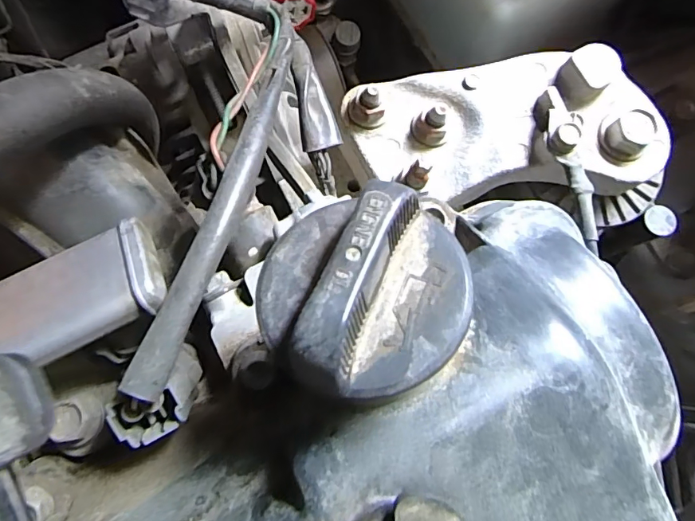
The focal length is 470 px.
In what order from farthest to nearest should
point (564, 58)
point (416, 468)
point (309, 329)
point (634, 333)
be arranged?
point (564, 58) > point (634, 333) > point (416, 468) > point (309, 329)

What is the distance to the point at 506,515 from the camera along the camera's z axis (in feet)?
0.358

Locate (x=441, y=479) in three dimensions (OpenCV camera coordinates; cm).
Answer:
(2.1, 5.0, 10.7)

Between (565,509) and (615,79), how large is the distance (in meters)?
0.181

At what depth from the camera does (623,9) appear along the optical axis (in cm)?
33.0

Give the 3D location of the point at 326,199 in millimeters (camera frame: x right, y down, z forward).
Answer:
(-8, -22, 169)

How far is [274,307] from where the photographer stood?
103 mm

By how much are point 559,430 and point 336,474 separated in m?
0.053

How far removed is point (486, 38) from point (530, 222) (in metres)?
0.187

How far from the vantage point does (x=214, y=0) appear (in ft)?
0.538

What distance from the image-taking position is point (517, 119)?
210 mm

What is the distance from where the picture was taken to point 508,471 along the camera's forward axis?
10.9 centimetres

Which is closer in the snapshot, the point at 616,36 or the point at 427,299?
the point at 427,299

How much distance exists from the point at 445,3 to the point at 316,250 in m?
0.260

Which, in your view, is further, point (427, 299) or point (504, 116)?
point (504, 116)

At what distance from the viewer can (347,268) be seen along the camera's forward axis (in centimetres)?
8.9

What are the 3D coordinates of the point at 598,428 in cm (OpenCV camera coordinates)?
(6.0, 4.0, 11.1)

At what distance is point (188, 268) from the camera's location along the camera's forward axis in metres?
0.126

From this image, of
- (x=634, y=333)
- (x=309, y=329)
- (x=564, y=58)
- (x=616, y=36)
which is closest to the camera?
(x=309, y=329)

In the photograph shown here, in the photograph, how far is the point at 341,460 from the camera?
0.109m

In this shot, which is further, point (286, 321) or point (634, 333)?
point (634, 333)

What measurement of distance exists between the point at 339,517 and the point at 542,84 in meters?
0.195

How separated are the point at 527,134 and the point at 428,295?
141 mm
